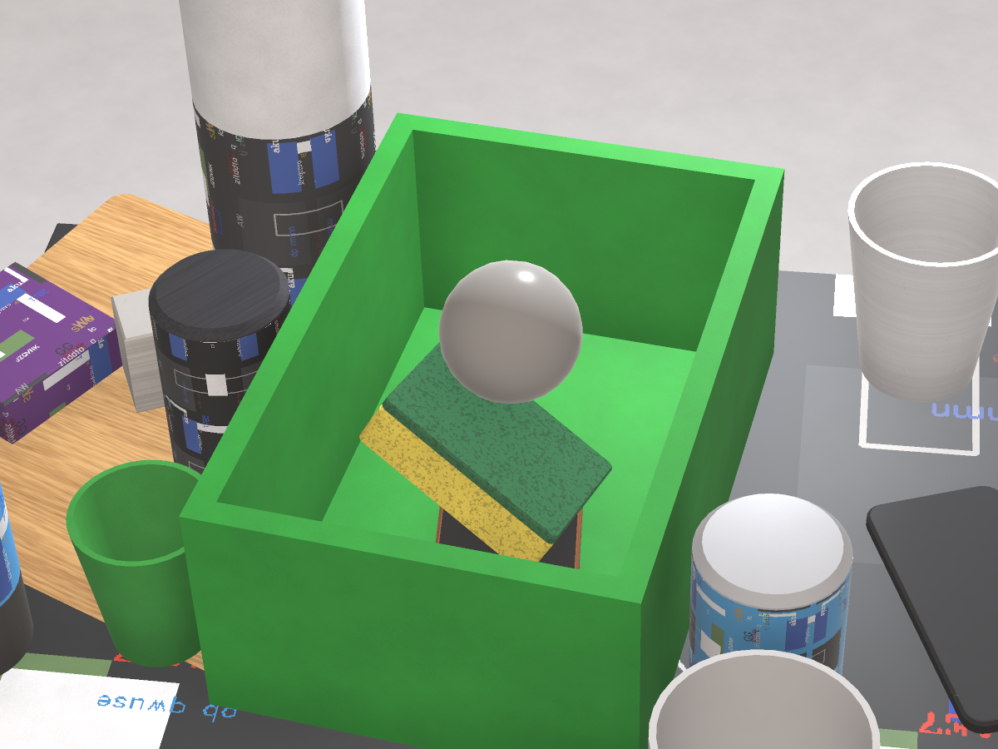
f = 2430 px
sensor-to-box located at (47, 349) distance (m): 1.25
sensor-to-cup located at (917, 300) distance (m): 1.19
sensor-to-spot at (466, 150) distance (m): 1.23
